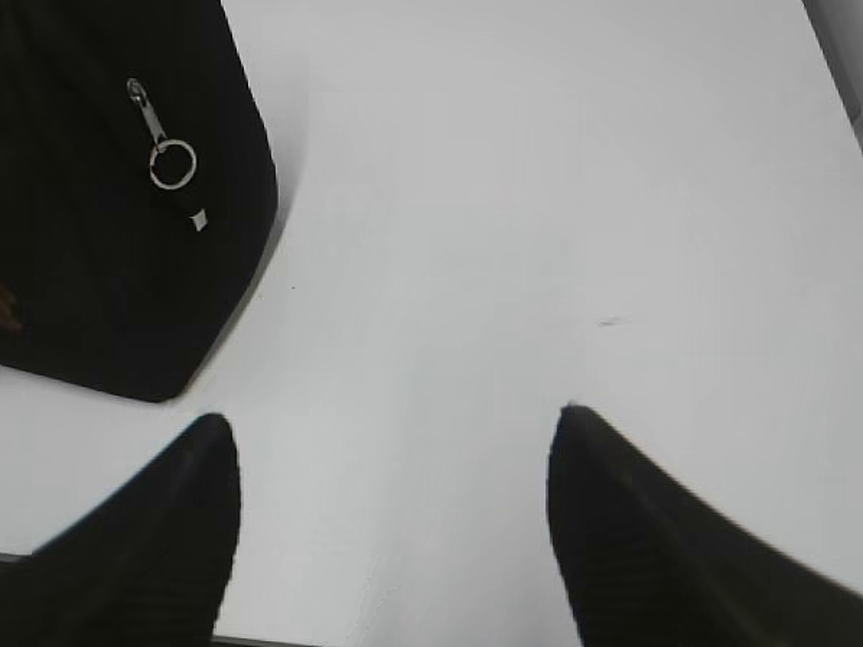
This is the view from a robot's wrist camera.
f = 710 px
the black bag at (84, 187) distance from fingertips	10 in
